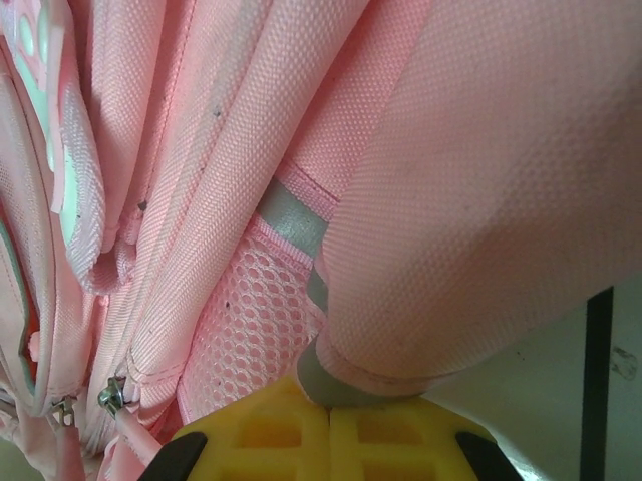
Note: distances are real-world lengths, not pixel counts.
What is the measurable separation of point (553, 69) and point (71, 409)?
187 mm

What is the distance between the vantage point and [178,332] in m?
0.100

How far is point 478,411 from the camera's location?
88mm

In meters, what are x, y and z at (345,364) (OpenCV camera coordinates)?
(0.004, 0.020, 0.068)

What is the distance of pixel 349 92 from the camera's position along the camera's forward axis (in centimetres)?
7.8

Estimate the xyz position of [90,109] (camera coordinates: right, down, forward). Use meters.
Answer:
(-0.057, -0.034, 0.098)

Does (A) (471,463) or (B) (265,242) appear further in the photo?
(B) (265,242)

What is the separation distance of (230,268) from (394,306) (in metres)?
0.047

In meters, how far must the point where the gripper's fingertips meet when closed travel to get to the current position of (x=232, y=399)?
0.025

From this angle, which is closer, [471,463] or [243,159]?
[471,463]

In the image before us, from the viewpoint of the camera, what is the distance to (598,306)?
7.1cm

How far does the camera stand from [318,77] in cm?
7.4

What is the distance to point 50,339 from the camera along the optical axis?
0.465 ft

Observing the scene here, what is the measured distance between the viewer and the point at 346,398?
0.073m

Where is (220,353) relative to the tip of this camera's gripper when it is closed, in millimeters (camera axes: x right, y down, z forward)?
(-27, -7, 6)

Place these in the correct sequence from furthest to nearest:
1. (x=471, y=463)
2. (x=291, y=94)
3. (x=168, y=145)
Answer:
(x=168, y=145)
(x=291, y=94)
(x=471, y=463)

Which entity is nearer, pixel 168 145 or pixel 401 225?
pixel 401 225

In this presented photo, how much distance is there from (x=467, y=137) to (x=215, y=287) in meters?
0.068

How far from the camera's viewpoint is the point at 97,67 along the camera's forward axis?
9.3 cm

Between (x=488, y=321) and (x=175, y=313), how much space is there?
2.82 inches

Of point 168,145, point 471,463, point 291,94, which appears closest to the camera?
point 471,463

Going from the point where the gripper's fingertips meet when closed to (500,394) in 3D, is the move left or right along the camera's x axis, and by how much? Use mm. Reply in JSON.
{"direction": "right", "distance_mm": 36}

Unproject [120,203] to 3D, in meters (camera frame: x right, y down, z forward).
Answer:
(-0.053, -0.011, 0.104)

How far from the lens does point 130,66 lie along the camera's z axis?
90mm

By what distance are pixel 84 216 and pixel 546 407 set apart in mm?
118

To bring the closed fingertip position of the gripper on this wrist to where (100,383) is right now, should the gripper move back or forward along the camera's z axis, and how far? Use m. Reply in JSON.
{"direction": "forward", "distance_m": 0.038}

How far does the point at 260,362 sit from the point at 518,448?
0.059 meters
